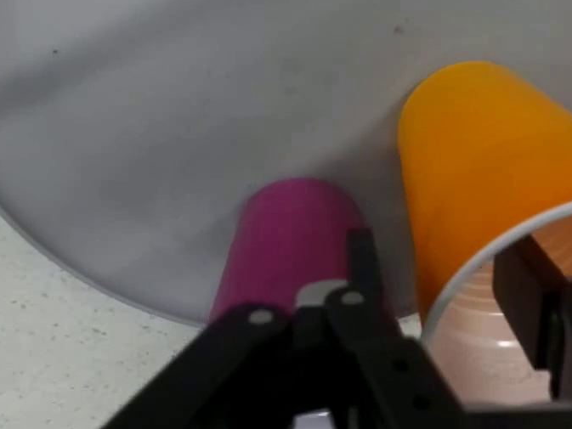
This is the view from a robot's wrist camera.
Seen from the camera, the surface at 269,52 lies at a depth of 0.237 m.
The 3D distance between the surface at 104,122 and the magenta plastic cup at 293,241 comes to 0.095 m.
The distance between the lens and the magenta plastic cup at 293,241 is 0.219 m.
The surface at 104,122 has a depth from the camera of 0.254 m.
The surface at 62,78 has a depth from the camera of 0.243 m.
